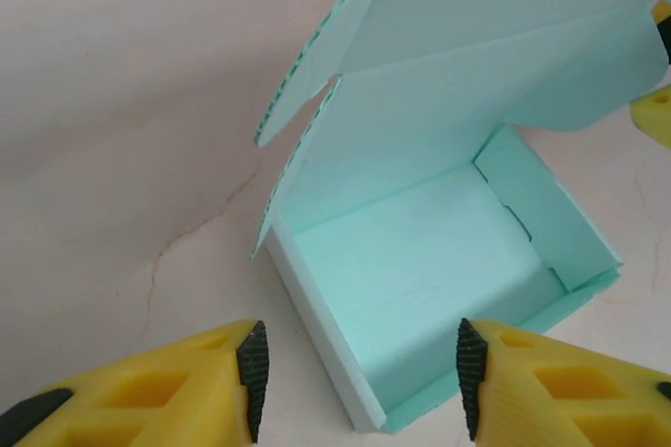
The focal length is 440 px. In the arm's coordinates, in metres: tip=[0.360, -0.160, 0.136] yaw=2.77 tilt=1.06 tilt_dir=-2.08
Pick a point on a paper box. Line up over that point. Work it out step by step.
Paper box: pixel (423, 260)
Where the gripper would land: (300, 409)
Gap right in the picture ≈ 0.063 m
Gap up in the picture ≈ 0.075 m
Picture right, in the arm's axes = (cos(yaw), sin(yaw)) = (cos(2.77), sin(2.77)) = (-0.932, 0.363)
Picture up, in the arm's axes = (-sin(yaw), cos(yaw)) = (-0.363, -0.932)
Move = gap right × picture right + gap up × picture up = 0.063 × (-0.932, 0.363) + 0.075 × (-0.363, -0.932) = (-0.086, -0.047) m
Target = tip + move = (0.360, -0.160) + (-0.086, -0.047) = (0.274, -0.207) m
Length of the move = √((-0.086)² + (-0.047)²) = 0.098 m
Lined up before the move (within 0.02 m)? 0.098 ≥ 0.02, so no
